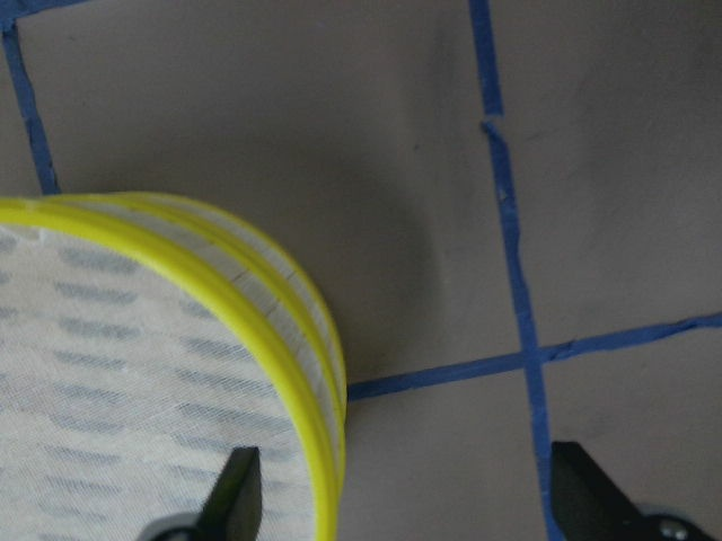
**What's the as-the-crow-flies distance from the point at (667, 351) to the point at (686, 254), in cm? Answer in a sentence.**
They're about 5.5 cm apart.

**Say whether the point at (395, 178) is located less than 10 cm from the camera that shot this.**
No.

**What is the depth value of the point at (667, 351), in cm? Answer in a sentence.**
It's roughly 29.5 cm from the lens.

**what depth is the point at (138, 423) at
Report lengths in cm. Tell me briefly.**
21.8 cm.

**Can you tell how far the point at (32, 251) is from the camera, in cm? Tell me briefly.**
Somewhere near 20.0 cm.

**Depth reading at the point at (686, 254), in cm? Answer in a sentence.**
That's 28.6 cm.

